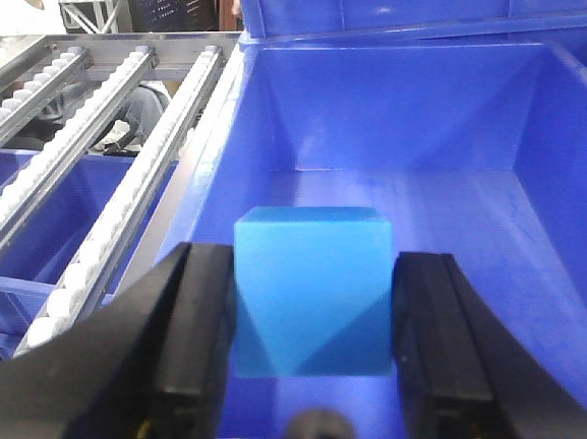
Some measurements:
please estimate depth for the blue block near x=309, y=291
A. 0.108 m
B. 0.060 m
A
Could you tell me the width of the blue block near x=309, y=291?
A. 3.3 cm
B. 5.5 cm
A
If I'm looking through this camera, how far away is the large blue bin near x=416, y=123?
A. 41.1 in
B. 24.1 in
B
